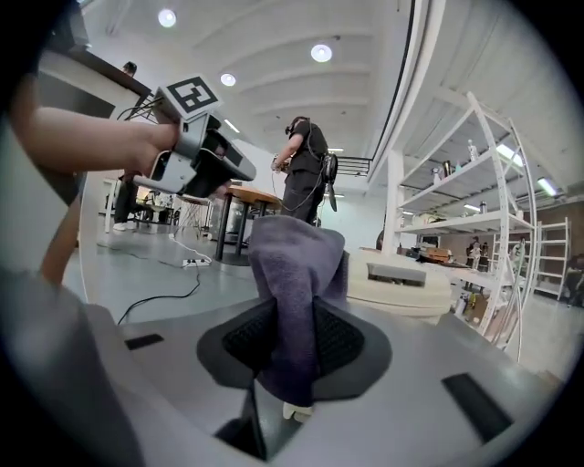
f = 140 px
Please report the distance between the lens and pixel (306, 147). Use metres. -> 1.12 metres
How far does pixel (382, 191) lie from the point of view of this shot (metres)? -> 4.45 metres
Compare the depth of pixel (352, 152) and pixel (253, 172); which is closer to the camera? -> pixel (253, 172)
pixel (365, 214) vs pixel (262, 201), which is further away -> pixel (365, 214)
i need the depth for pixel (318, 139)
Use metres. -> 1.14 metres
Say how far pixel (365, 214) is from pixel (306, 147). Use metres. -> 5.04 metres
